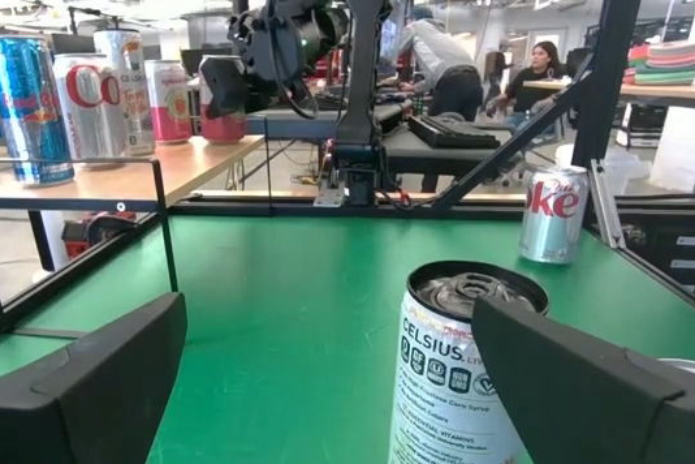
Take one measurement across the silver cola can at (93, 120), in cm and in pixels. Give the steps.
Actual size ≈ 11.0 cm
Edge pixels: (82, 53), (100, 157)
Size in pixels = sqrt((100 - 82)^2 + (157 - 53)^2) = 106 px
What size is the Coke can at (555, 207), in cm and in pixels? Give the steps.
Actual size ≈ 12.2 cm
Edge pixels: (547, 262), (561, 167)
Size in pixels = sqrt((561 - 547)^2 + (262 - 167)^2) = 96 px
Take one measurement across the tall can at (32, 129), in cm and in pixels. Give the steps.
Actual size ≈ 13.0 cm
Edge pixels: (12, 37), (45, 185)
Size in pixels = sqrt((45 - 12)^2 + (185 - 37)^2) = 152 px
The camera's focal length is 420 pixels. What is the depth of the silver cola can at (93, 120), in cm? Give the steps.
Depth = focal length * actual size / size in pixels = 420 * 11.0 / 106 = 43.6 cm
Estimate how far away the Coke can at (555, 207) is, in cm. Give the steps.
Depth = focal length * actual size / size in pixels = 420 * 12.2 / 96 = 53.4 cm
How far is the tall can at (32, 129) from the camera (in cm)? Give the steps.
Depth = focal length * actual size / size in pixels = 420 * 13.0 / 152 = 35.9 cm
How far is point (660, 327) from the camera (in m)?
0.40
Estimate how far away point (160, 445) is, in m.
0.29
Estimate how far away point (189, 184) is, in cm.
41.4
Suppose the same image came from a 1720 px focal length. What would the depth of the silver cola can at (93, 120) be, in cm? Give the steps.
Depth = focal length * actual size / size in pixels = 1720 * 11.0 / 106 = 178.5 cm
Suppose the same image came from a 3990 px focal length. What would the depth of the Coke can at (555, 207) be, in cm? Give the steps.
Depth = focal length * actual size / size in pixels = 3990 * 12.2 / 96 = 507.1 cm
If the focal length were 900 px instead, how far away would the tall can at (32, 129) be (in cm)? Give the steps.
Depth = focal length * actual size / size in pixels = 900 * 13.0 / 152 = 77.0 cm
